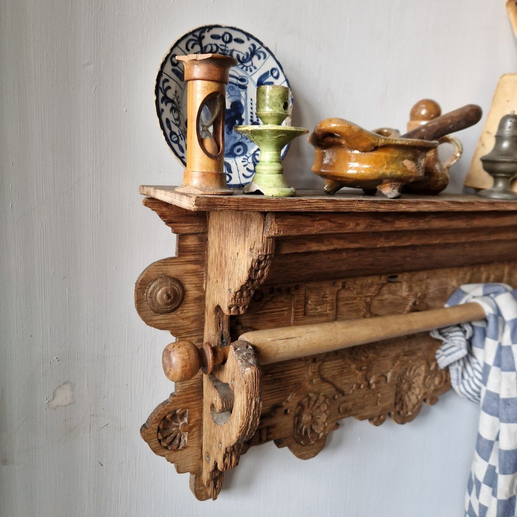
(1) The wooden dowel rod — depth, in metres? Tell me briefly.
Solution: Roughly 1.011 metres.
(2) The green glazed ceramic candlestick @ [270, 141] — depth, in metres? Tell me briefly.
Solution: Roughly 0.857 metres.
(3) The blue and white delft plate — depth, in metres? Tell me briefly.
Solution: Roughly 1.011 metres.
